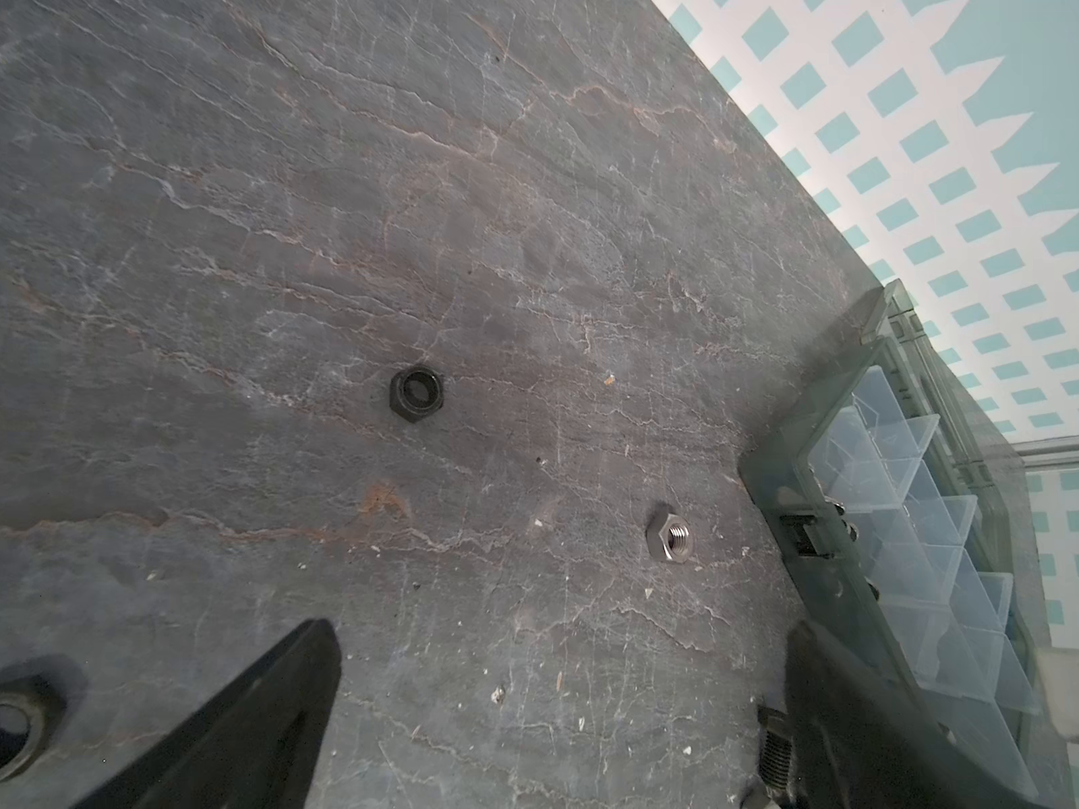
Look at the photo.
If you scatter-plot the objects' pixel coordinates on matplotlib's default y-up axes without inverting them, which of the small silver nut located at column 670, row 541 or the black nut located at column 414, row 385 is plotted lower?
[A] the small silver nut
[B] the black nut
B

Sweeping a ruler's edge bottom-to-top across the picture, which object does it meet first, the black nut located at column 414, row 385 or the small silver nut located at column 670, row 541?
[A] the black nut
[B] the small silver nut
B

If paper is unrolled rightward across the image from beyond both, which of the small silver nut located at column 670, row 541 or the black nut located at column 414, row 385 vanishes under it first?
[A] the black nut
[B] the small silver nut
A

Would shifting the black nut located at column 414, row 385 a little to the left in the picture bring it closer to the small silver nut located at column 670, row 541 there?
[A] no
[B] yes
A

